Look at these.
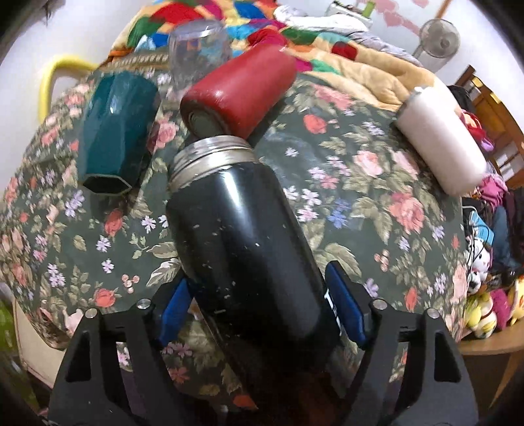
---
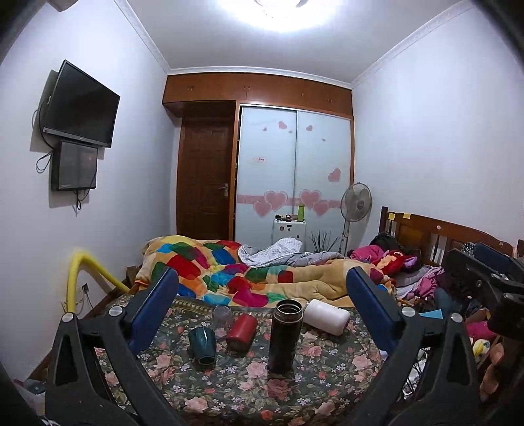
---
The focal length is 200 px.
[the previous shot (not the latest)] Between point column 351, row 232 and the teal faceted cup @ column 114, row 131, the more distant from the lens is point column 351, row 232.
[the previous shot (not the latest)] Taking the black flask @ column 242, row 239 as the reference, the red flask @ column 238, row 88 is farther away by 43 mm.
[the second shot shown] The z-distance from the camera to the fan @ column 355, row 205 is 1975 mm.
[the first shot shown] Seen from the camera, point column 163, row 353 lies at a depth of 104 mm.
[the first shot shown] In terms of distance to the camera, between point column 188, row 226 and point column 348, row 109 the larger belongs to point column 348, row 109.
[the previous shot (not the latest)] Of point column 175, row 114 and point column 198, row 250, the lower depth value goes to point column 198, row 250.
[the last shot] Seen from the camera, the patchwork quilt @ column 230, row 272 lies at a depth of 1084 mm.
